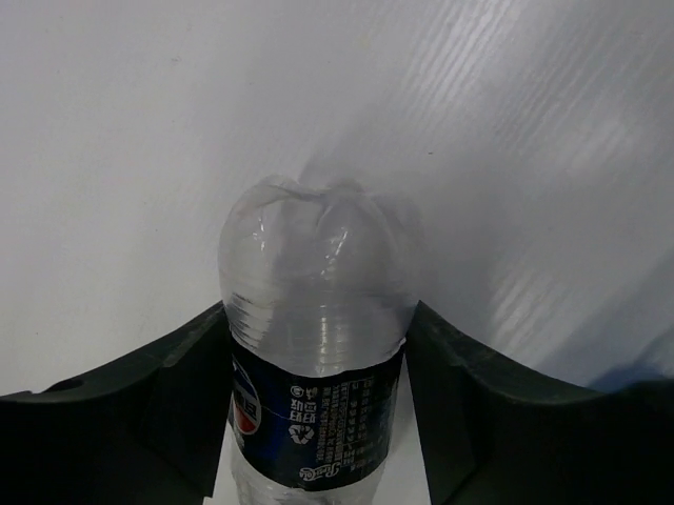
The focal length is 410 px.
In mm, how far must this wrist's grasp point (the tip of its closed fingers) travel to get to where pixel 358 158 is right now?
54

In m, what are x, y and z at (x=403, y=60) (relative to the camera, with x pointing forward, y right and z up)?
(0.139, 0.022, 0.067)

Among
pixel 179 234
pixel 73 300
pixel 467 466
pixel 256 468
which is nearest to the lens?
pixel 467 466

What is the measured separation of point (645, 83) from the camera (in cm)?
12.5

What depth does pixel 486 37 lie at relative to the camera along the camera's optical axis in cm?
13.2

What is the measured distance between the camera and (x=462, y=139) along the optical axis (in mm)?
140

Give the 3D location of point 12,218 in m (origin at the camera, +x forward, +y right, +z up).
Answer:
(0.193, -0.156, 0.019)

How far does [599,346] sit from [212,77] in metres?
0.173

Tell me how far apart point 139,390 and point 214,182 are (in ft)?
0.364

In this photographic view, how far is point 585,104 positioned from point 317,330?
110mm

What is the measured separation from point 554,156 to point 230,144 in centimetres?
11.7

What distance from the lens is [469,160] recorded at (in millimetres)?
141

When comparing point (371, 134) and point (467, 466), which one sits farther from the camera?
point (371, 134)

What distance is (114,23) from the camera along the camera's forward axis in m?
0.160

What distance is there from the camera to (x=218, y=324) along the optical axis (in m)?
0.115

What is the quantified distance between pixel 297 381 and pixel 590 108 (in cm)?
12.3

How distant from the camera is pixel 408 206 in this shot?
0.149m

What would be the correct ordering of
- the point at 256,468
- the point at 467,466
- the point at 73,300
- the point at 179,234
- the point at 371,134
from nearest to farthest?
the point at 467,466 → the point at 256,468 → the point at 371,134 → the point at 179,234 → the point at 73,300

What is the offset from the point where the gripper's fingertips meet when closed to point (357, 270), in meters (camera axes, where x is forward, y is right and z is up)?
(-0.026, 0.011, 0.012)

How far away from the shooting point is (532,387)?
6.7 cm

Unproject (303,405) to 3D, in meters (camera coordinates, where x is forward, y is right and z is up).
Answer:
(0.115, -0.010, -0.041)

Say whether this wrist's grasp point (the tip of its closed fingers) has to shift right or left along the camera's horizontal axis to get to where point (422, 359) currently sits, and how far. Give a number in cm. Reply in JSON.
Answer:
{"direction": "right", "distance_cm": 2.8}

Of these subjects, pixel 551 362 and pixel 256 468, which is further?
pixel 551 362

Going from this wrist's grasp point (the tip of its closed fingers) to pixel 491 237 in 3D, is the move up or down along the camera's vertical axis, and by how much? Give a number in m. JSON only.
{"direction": "up", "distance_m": 0.024}

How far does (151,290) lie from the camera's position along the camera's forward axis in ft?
0.604

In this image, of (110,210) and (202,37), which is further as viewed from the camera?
(110,210)

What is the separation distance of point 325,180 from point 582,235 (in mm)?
91
